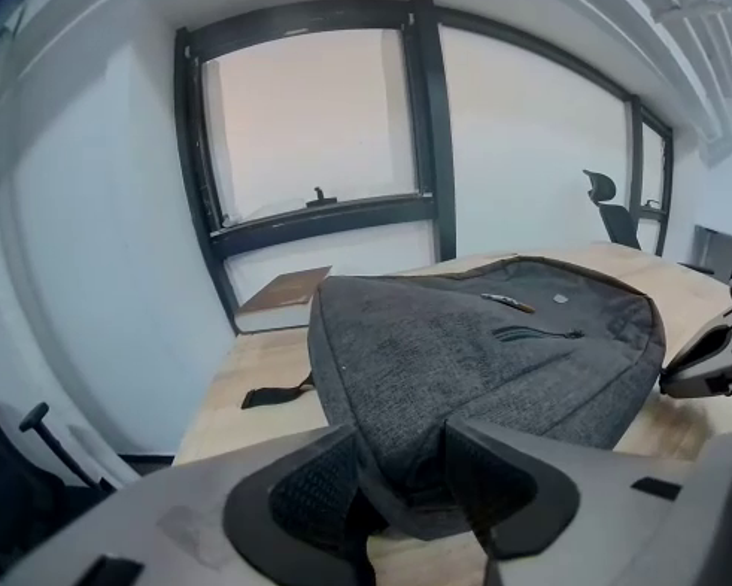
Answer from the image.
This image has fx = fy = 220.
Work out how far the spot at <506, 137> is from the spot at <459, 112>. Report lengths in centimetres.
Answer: About 24.7 cm
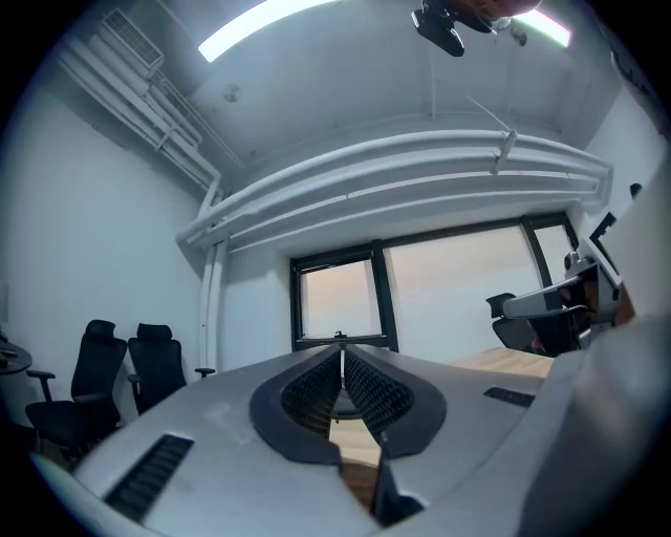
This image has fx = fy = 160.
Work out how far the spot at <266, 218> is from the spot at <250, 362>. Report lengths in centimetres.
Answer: About 128.5 cm
